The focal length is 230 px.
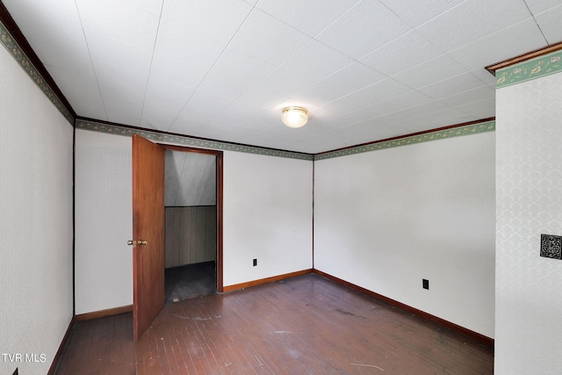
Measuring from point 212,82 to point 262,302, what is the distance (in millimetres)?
2853

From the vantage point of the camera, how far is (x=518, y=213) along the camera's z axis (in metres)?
1.42

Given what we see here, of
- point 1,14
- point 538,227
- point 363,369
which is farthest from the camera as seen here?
point 363,369

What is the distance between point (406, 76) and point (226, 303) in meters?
3.29

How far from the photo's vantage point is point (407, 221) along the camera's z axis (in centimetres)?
308

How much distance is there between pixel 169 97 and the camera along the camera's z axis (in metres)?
2.02

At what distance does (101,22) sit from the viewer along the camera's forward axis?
1.12m

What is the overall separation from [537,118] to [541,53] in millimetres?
362

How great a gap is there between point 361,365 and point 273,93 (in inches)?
96.5

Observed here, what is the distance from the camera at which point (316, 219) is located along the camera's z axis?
4.55 meters

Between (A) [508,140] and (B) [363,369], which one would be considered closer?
(A) [508,140]

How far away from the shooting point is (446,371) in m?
2.02

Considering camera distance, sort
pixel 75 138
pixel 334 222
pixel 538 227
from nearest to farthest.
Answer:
pixel 538 227, pixel 75 138, pixel 334 222

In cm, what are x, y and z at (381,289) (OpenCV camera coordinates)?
(144, 146, 335)

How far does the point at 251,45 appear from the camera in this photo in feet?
4.20

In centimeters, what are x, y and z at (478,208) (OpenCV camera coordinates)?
(209, 22, 249)

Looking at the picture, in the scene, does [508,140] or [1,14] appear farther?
[508,140]

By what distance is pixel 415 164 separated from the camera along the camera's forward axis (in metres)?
3.03

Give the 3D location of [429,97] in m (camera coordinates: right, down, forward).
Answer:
(1.24, -0.75, 1.95)

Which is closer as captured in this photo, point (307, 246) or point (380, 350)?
point (380, 350)

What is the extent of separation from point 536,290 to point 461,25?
1508 mm

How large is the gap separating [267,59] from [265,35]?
0.21 meters

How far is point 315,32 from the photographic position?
1.18 meters
